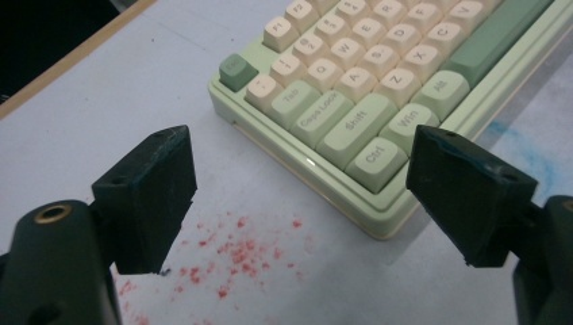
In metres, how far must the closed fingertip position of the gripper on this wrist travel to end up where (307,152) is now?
0.037

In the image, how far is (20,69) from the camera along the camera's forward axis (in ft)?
4.356

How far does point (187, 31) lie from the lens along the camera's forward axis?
0.294m

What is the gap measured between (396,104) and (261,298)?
0.369ft

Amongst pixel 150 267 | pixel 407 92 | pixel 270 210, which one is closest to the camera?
pixel 150 267

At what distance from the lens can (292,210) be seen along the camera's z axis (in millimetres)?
158

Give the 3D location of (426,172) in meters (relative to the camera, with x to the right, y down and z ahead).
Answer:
(0.044, 0.003, 0.092)

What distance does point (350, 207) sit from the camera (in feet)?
0.432

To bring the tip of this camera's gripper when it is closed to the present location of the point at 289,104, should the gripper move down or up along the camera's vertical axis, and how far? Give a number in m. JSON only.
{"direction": "up", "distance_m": 0.026}

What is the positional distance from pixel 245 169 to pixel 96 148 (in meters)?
0.144

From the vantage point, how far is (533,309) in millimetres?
60

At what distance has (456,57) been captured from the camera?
0.141 meters

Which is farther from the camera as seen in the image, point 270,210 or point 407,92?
point 270,210

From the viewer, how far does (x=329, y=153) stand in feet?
0.451

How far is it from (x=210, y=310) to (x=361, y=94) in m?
0.131

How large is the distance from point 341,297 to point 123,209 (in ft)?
0.325

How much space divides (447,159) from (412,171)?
0.054 ft

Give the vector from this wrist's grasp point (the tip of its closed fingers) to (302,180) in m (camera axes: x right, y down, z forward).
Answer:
(0.004, 0.015, 0.058)

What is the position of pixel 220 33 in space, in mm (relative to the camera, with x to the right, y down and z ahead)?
(-62, -121, 273)

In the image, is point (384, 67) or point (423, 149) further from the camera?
point (384, 67)

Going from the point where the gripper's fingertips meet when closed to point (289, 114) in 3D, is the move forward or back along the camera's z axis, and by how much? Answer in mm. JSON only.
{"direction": "forward", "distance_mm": 45}

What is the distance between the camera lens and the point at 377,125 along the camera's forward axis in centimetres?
13.7

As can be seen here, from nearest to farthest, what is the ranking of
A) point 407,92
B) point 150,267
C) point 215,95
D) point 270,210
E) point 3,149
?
point 150,267 < point 407,92 < point 270,210 < point 215,95 < point 3,149

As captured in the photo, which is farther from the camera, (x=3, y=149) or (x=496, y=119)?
(x=3, y=149)

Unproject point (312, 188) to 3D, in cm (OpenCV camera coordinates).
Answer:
(1.4, 1.4, 16.0)

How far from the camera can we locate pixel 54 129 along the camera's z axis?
274mm

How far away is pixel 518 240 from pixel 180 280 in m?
0.148
